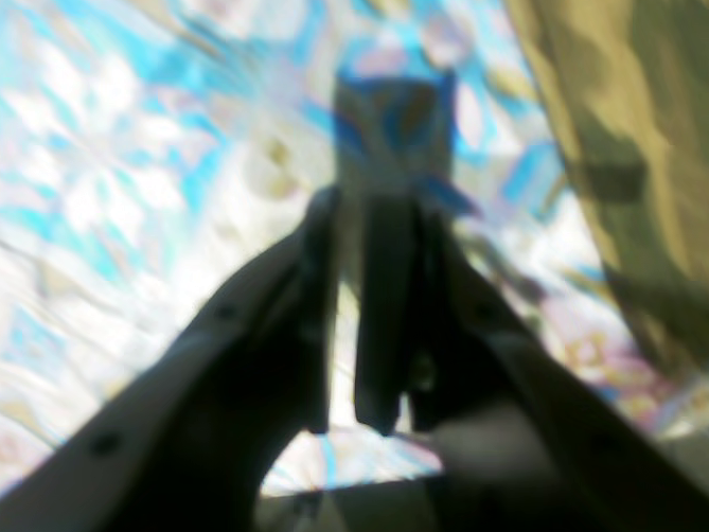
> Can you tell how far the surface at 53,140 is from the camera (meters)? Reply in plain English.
It's about 0.197 m away.
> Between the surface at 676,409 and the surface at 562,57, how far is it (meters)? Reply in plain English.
The distance is about 0.130 m.
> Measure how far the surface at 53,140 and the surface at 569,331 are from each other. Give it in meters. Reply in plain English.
Roughly 0.187 m in a straight line.
